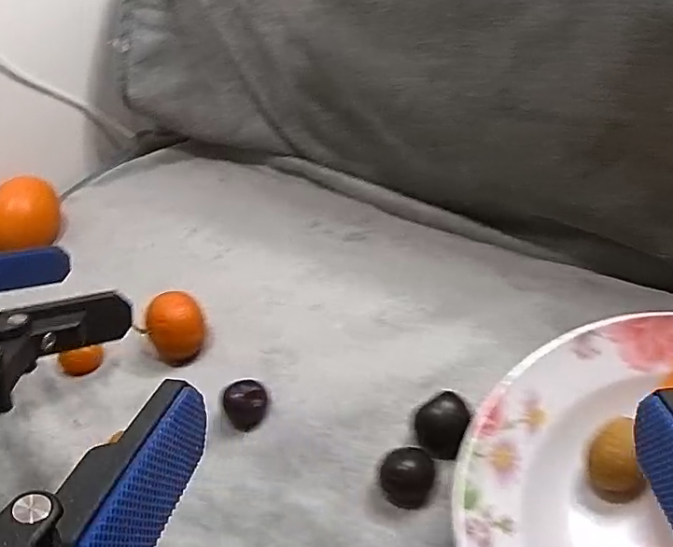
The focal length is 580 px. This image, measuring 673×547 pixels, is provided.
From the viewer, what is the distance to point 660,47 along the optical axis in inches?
8.26

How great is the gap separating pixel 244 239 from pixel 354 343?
12.8cm

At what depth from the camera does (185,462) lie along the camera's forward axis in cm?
11.0

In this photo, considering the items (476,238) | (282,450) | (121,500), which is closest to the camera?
(121,500)

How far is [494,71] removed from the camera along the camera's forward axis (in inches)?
10.77

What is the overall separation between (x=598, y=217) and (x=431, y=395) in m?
0.13

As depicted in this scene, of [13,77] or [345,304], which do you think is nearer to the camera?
[345,304]

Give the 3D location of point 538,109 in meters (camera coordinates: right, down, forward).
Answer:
(0.101, -0.083, 0.270)

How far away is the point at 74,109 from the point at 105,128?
39 mm

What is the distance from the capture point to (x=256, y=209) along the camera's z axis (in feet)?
1.35

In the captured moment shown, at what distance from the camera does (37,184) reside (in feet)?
1.38

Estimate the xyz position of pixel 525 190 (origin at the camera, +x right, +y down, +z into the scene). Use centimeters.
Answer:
(10.5, -4.6, 30.9)

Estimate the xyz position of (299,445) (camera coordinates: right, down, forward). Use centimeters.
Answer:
(-1.8, 7.8, 25.3)

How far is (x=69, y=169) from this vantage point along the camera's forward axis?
0.50 metres

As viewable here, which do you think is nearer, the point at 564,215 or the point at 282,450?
the point at 282,450

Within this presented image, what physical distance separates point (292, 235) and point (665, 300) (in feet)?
0.77

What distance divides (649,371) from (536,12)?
0.18m

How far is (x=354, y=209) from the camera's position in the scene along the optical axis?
15.35 inches

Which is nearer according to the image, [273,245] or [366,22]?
[366,22]

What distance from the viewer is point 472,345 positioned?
27.9 cm

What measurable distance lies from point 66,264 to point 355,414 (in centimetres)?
16.1

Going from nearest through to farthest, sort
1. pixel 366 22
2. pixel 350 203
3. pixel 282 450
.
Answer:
pixel 282 450 < pixel 366 22 < pixel 350 203

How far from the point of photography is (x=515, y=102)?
0.904 feet
